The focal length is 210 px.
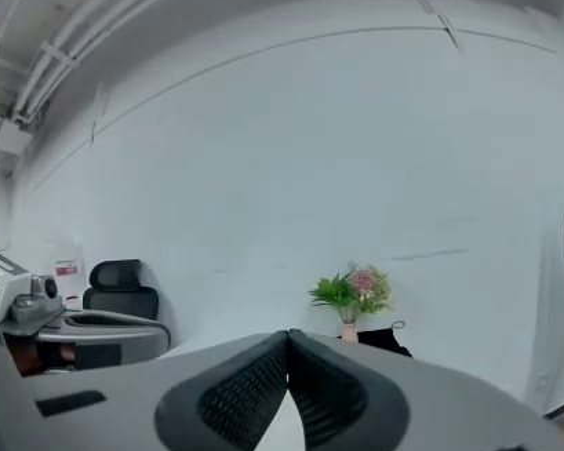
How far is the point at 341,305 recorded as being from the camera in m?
0.612

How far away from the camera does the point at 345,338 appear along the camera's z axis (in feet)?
1.942

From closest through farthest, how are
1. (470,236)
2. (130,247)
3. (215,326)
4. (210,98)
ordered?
1. (470,236)
2. (215,326)
3. (210,98)
4. (130,247)

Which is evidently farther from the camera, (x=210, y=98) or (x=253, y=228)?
(x=210, y=98)

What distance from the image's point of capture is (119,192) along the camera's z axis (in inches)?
42.81

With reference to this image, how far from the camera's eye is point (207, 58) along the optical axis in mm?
976

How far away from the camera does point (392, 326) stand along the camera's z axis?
2.148 ft

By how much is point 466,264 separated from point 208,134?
120.9 centimetres

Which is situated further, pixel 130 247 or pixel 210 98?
pixel 130 247

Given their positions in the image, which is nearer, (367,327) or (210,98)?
(367,327)

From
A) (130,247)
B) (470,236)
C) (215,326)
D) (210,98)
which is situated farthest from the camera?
(130,247)

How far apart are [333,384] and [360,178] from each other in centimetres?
75.2

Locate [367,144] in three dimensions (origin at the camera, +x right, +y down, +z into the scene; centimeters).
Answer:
(32.1, -31.0, 72.4)

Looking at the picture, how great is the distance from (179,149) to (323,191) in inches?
29.24

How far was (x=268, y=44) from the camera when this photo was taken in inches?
34.44

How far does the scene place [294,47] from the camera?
0.835 m

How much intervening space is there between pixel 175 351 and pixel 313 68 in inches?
52.91

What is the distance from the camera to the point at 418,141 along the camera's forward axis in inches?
26.37

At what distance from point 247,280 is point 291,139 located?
1.948 feet

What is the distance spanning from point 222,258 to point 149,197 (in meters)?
0.552

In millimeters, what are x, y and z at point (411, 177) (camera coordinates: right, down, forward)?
(471, -178, 672)

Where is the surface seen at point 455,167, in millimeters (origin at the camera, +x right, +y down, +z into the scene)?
(648, -220, 625)

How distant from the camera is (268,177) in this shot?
0.822 metres
